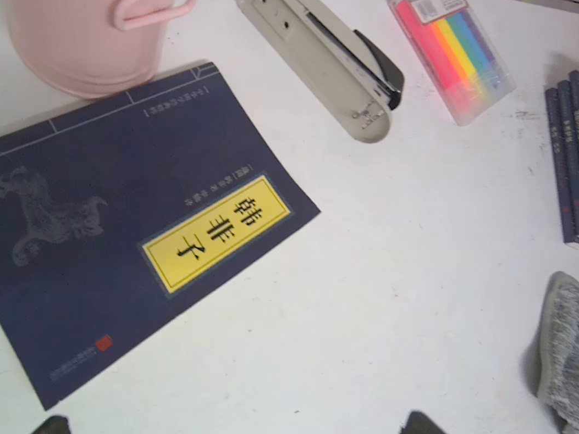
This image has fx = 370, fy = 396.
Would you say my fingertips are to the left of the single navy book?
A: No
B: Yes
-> A
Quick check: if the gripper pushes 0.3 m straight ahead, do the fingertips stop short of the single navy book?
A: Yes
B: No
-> B
